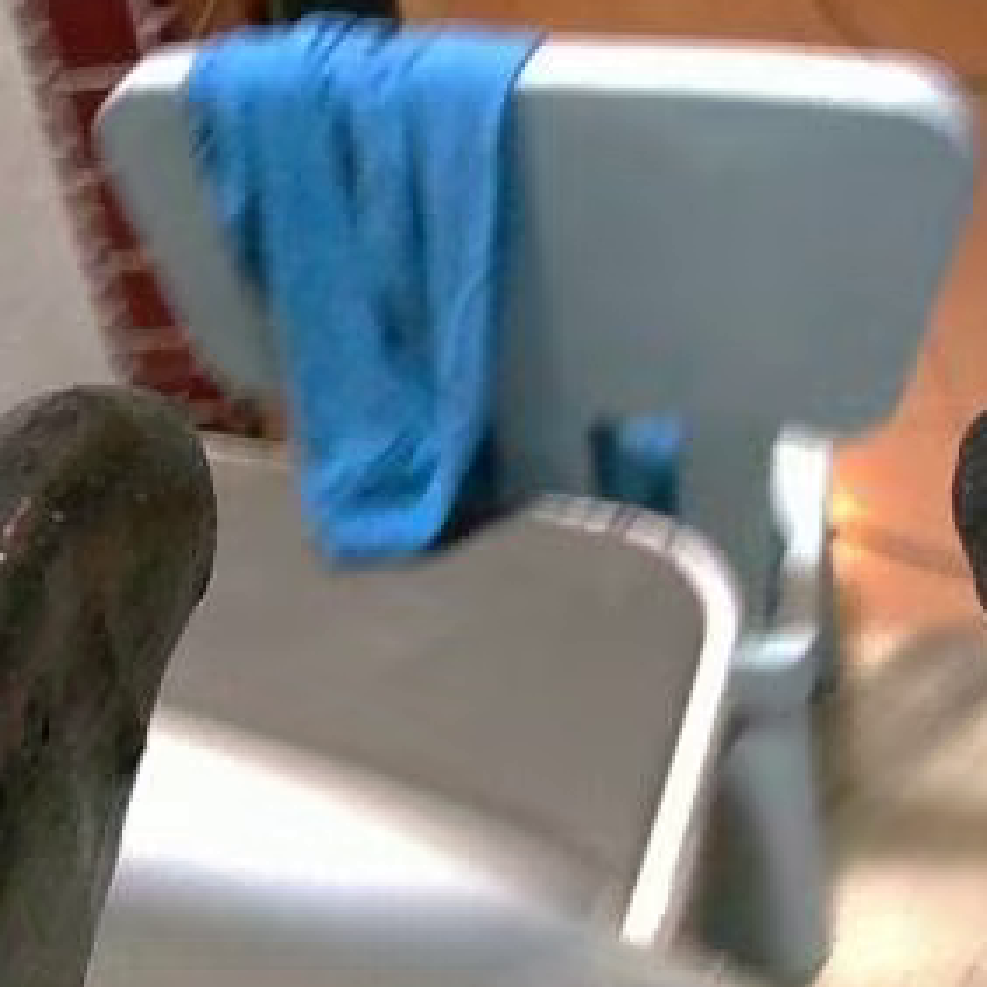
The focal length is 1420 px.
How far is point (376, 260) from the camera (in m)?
0.623
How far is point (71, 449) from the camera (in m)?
0.084
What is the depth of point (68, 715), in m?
0.074
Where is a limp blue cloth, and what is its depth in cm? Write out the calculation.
Pixel: (372, 260)
Edges: (331, 558), (364, 23)
Span in the image = √((364 − 331)² + (558 − 23)²) = 536 px
Real span ≈ 24.8 cm
Distance = focal length × real span / span in the image = 1420 × 24.8 / 536 = 65.7 cm
